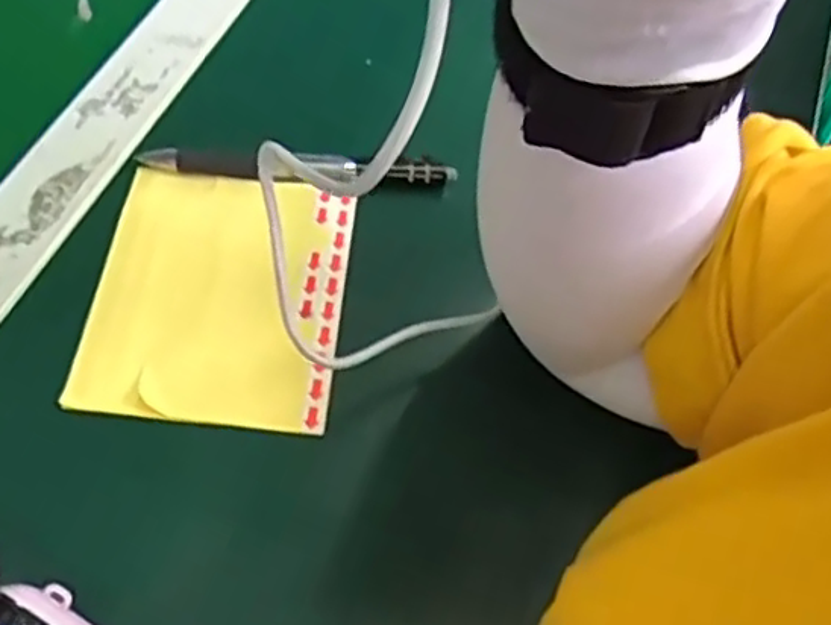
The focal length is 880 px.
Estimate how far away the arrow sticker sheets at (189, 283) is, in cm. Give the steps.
Edges: (96, 289), (340, 323)
True size parallel to the image plane ≈ 10.3 cm
Apparent size = √((340 − 96)² + (323 − 289)²) = 246 px
Distance from the camera = focal length × true size ÷ apparent size = 880 × 10.3 ÷ 246 = 36.8 cm
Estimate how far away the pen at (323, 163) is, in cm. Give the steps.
Edges: (134, 159), (457, 173)
True size parallel to the image plane ≈ 14.7 cm
Apparent size = √((457 − 134)² + (173 − 159)²) = 323 px
Distance from the camera = focal length × true size ÷ apparent size = 880 × 14.7 ÷ 323 = 40.0 cm
